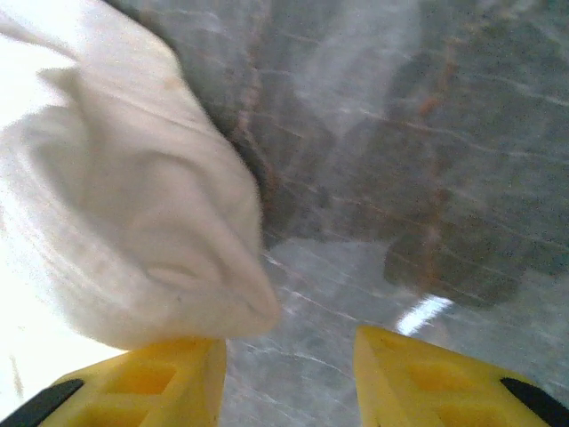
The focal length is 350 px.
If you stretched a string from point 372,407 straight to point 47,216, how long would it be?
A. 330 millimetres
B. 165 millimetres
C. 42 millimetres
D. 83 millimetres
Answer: D.
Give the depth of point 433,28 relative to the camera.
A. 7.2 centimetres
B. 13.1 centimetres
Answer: A.
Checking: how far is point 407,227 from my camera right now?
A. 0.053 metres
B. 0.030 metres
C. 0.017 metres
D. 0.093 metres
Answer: D.
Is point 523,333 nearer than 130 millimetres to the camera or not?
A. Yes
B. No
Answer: A.
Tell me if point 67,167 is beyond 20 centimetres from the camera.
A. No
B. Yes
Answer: A.
